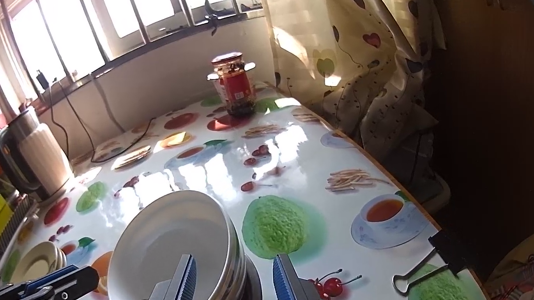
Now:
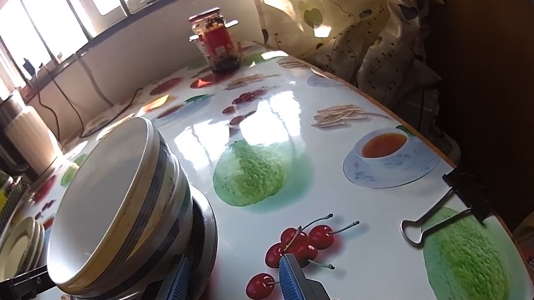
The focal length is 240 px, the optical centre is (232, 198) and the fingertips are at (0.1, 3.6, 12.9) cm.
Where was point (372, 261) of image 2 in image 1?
out of view
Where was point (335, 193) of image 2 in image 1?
[344, 252]
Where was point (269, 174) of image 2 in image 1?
[291, 232]
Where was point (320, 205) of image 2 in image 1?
[332, 262]
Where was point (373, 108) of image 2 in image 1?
[377, 173]
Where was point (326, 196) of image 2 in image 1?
[338, 255]
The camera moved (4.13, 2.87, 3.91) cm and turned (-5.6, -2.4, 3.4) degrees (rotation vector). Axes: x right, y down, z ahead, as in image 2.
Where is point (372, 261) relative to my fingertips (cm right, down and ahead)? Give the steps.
In image 1: out of view, so can't triangulate
Estimated depth ≈ 12.6 cm
Right of the camera ≈ 8.6 cm
Down from the camera ≈ 3.9 cm
Offset = (right, down, depth) − fingertips = (8.6, 3.9, 12.6) − (0.1, 3.6, 12.9) = (8.5, 0.3, -0.3) cm
Between the fingers? no
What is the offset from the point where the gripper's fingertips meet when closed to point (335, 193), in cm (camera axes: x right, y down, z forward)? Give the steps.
In image 1: (344, 252)
Lens distortion: too large to triangulate
Estimated depth ≈ 16.8 cm
Right of the camera ≈ 7.7 cm
Down from the camera ≈ -0.4 cm
Offset = (right, down, depth) − fingertips = (7.7, -0.4, 16.8) − (0.1, 3.6, 12.9) = (7.6, -4.0, 3.9) cm
Between the fingers? no
